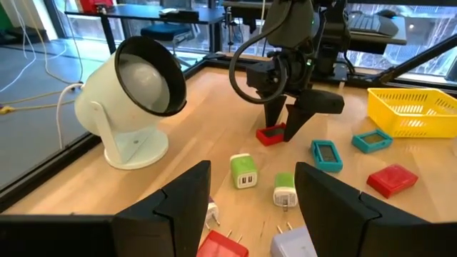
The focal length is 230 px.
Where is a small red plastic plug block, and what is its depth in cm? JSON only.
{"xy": [394, 178], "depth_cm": 32.5}
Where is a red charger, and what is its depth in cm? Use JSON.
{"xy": [270, 135], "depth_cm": 41.4}
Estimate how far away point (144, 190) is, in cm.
32.3
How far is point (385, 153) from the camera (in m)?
0.398
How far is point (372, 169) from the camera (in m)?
0.364
